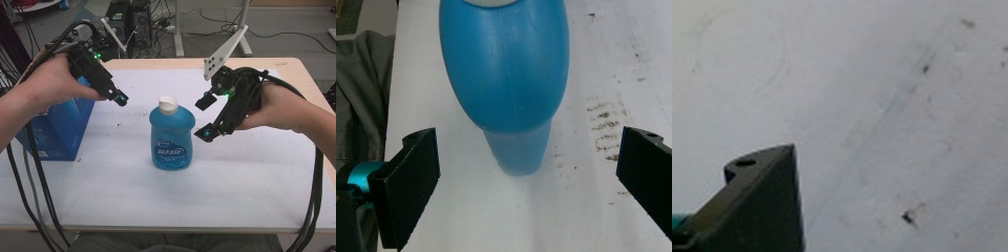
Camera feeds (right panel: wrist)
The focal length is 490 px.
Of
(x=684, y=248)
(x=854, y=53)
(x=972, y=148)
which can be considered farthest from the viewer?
(x=854, y=53)

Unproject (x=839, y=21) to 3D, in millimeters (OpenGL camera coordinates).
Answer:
(1, 55, -273)

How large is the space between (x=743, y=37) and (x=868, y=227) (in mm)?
124

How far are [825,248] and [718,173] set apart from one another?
71mm

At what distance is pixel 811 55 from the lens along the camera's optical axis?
27.4cm

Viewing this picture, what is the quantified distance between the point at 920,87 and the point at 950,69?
0.70 inches

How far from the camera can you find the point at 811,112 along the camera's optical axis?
26.8 centimetres

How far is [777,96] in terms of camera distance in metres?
0.275

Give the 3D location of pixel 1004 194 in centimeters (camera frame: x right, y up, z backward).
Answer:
(8.0, -3.3, -23.1)

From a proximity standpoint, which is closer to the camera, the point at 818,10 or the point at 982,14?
the point at 982,14

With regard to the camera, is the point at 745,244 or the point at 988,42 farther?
the point at 988,42

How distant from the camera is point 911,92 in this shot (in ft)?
0.834

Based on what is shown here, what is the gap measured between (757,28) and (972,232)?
0.159m

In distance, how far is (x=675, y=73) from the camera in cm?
29.6

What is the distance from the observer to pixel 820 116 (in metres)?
0.266

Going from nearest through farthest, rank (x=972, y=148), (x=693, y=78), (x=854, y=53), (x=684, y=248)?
(x=684, y=248)
(x=972, y=148)
(x=854, y=53)
(x=693, y=78)

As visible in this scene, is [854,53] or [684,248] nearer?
[684,248]

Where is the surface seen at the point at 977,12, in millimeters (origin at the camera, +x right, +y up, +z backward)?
(71, 59, -251)

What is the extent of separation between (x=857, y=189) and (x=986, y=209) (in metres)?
0.066

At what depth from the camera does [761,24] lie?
286 mm

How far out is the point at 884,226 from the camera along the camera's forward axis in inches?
9.70

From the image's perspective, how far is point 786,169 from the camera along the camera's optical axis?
0.362ft

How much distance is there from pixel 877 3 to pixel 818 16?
0.033 metres
